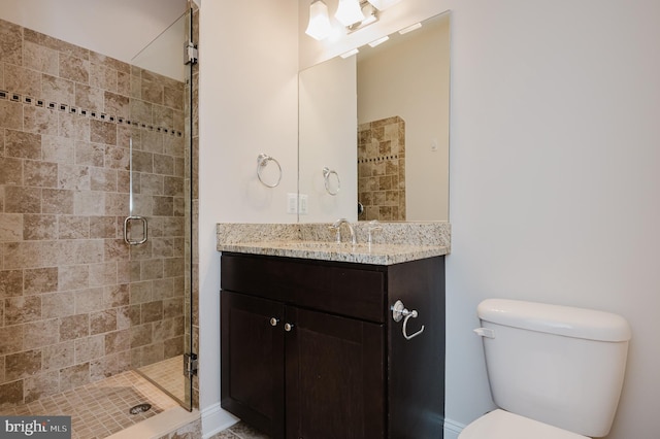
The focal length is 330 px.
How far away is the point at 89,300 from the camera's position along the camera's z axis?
198cm

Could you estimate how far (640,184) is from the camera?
107cm

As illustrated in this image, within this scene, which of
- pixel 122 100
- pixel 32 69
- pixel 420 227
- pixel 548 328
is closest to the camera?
pixel 548 328

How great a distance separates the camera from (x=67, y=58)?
1.89m

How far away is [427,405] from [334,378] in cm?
42

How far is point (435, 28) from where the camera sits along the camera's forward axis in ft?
4.88

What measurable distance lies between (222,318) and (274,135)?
3.44 ft

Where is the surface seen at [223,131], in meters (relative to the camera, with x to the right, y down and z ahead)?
(-0.54, -0.44, 1.64)

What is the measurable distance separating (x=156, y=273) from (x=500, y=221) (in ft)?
6.92

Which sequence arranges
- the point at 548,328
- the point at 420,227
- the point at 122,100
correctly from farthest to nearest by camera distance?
the point at 122,100, the point at 420,227, the point at 548,328

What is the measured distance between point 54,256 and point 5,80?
3.12ft

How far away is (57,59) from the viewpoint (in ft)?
6.09

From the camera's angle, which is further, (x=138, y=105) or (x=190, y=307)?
(x=138, y=105)

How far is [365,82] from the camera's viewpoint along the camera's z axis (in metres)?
1.76

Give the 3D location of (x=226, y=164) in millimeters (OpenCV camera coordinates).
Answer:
(-525, -279, 1650)

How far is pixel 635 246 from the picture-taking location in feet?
3.52

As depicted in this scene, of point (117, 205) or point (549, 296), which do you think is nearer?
point (549, 296)

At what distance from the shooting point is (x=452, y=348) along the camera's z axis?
1.43 meters

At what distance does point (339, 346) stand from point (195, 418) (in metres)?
0.88

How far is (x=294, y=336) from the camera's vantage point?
130 centimetres

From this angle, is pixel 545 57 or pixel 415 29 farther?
pixel 415 29

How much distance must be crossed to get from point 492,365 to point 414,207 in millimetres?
732

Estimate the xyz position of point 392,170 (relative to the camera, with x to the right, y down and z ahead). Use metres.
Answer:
(0.32, -0.25, 1.67)
